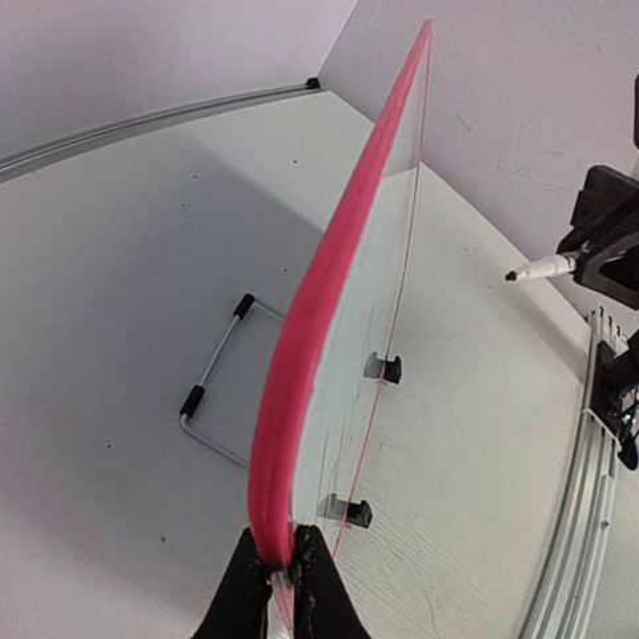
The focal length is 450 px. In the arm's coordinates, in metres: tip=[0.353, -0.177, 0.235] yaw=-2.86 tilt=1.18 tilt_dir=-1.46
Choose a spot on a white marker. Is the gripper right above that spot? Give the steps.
White marker: at (558, 265)
Spot straight below the gripper: (158, 592)
Offset right in the picture: about 0.131 m
Offset up in the picture: about 0.119 m
Picture right, in the arm's axes = (cos(yaw), sin(yaw)) = (cos(-2.86), sin(-2.86)) = (-0.961, -0.278)
Picture up, in the arm's axes = (-sin(yaw), cos(yaw)) = (0.278, -0.961)
Move = offset right * picture right + offset up * picture up = 0.131 * (-0.961, -0.278) + 0.119 * (0.278, -0.961) = (-0.093, -0.151) m
Target = tip + move = (0.353, -0.177) + (-0.093, -0.151) = (0.260, -0.328) m
Distance to move = sqrt((-0.093)^2 + (-0.151)^2) = 0.177 m
Lined up (within 0.02 m)? 0.177 >= 0.02, so no
